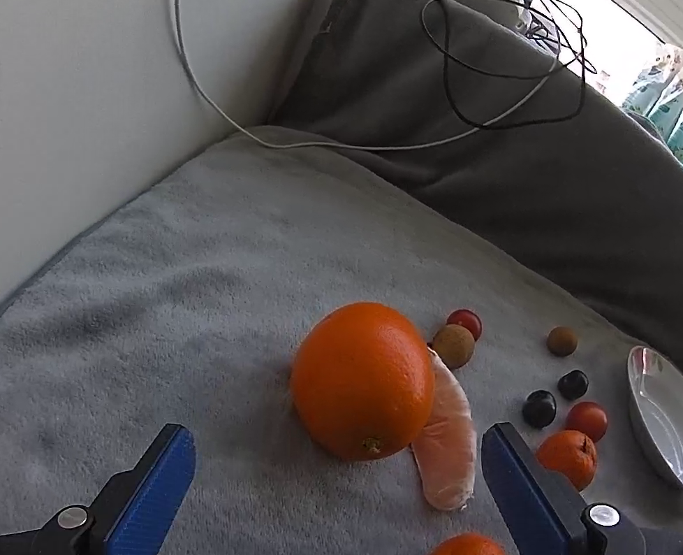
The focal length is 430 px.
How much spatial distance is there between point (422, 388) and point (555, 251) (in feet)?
1.113

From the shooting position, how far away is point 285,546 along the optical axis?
0.142 metres

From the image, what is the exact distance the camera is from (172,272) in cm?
22.2

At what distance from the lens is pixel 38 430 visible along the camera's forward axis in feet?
0.436

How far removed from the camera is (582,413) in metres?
0.255

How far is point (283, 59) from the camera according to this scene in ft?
1.272

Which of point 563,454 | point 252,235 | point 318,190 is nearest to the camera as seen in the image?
point 563,454

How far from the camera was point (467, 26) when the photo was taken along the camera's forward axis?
34.3 cm

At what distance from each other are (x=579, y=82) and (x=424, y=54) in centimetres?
15.6

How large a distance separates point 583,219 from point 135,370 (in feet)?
1.428

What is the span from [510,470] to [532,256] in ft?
1.309

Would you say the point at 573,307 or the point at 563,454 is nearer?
the point at 563,454

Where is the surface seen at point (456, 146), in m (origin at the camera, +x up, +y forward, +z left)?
(0.134, 0.411, -0.115)

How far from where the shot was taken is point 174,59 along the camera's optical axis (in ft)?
0.740

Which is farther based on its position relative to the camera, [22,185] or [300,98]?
[300,98]

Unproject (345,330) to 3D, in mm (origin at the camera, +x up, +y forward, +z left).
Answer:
(-22, 177, -2)

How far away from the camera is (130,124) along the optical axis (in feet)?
0.720

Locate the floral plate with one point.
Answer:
(645, 407)

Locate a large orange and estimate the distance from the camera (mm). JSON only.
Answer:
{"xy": [363, 379], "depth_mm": 162}
